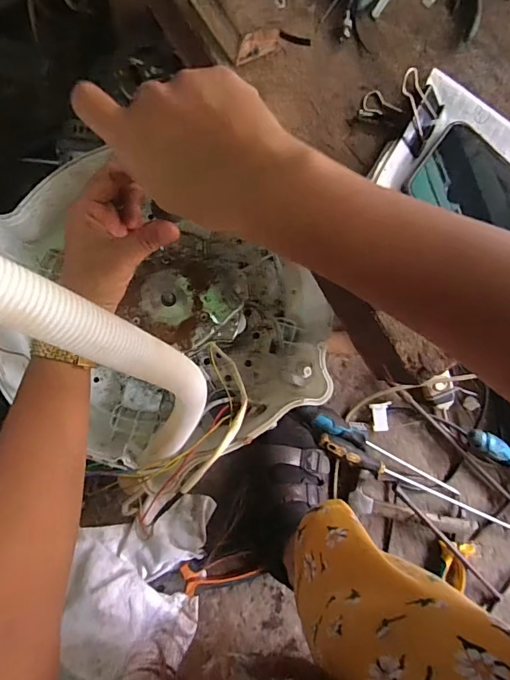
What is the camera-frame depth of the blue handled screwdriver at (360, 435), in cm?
68.1
